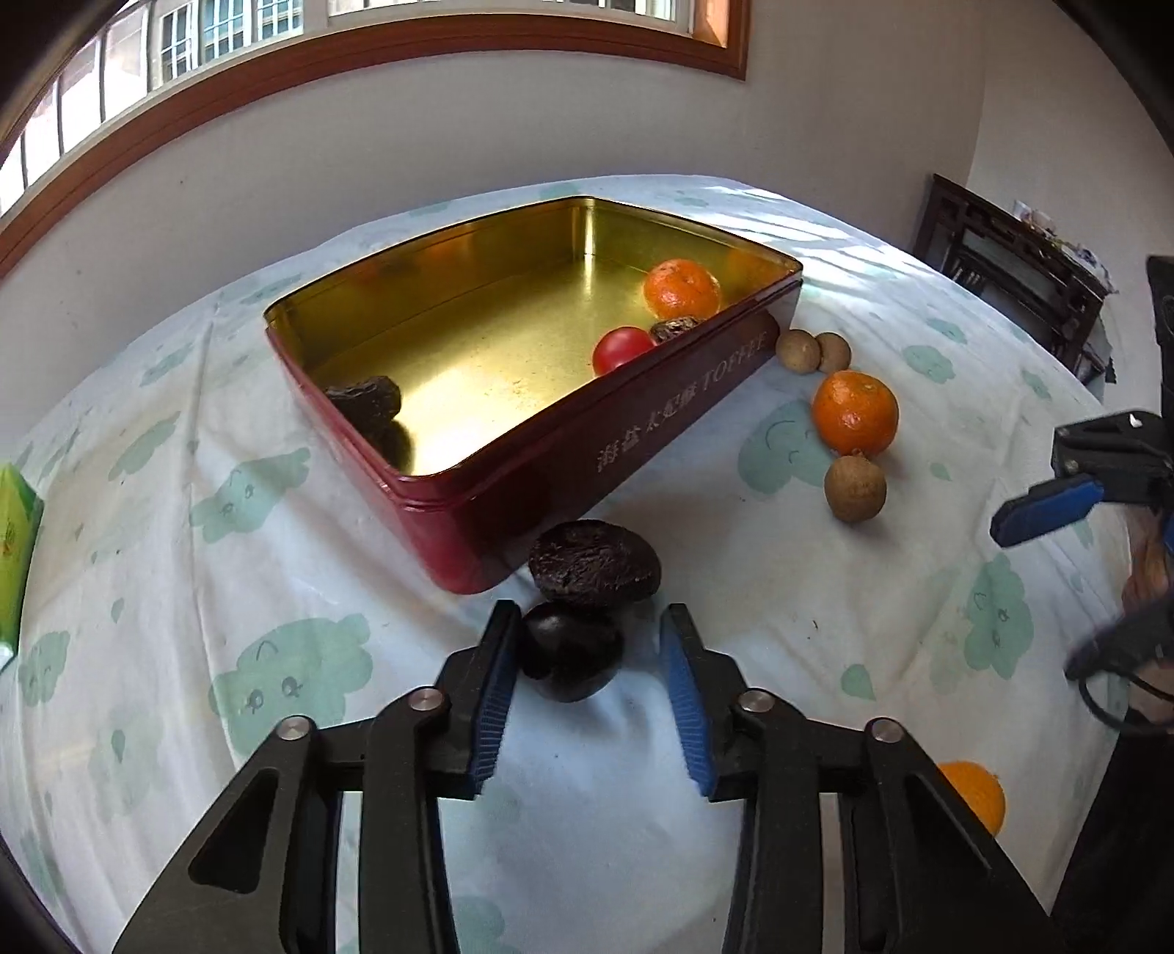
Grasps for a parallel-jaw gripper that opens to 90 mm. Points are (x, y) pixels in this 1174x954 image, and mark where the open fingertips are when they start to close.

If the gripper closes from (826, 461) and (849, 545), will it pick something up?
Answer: Yes

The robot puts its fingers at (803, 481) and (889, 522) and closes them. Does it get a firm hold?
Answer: Yes

